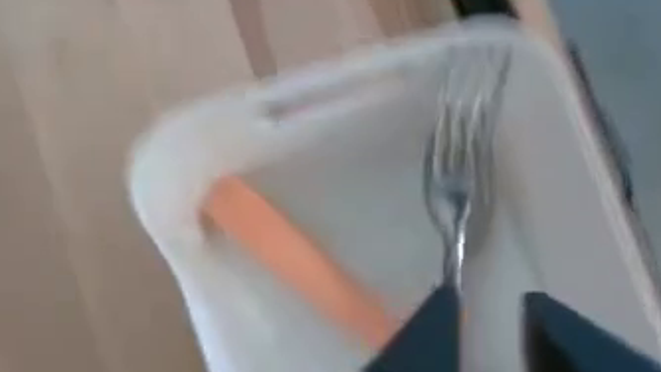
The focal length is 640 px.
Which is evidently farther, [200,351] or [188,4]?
[188,4]

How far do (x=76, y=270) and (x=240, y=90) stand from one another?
0.10 metres

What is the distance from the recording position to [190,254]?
263 millimetres

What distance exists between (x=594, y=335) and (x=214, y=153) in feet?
0.53

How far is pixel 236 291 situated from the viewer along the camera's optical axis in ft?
0.85

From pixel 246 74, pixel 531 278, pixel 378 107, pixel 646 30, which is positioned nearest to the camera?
pixel 378 107

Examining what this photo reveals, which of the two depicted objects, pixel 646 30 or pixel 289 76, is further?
pixel 646 30

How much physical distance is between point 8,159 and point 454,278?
179 mm

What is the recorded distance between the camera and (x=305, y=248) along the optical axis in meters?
0.25

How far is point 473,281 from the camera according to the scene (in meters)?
0.26

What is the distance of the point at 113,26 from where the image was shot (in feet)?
0.93

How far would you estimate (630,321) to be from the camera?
207mm

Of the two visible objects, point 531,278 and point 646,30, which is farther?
point 646,30

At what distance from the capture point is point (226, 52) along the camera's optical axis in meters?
0.28

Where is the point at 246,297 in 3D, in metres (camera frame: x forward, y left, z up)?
(0.261, 0.032, -0.044)

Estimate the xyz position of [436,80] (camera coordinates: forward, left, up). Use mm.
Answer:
(224, -38, 37)

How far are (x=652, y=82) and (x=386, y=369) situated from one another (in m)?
1.17

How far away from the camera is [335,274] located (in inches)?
9.86

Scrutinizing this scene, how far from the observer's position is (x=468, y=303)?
25.7 centimetres

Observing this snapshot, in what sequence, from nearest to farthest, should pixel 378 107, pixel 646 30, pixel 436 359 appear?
pixel 436 359
pixel 378 107
pixel 646 30

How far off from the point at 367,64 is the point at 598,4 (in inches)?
40.99

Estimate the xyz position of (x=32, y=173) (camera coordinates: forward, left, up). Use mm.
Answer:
(272, 112, 5)

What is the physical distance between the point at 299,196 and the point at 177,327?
0.07 meters
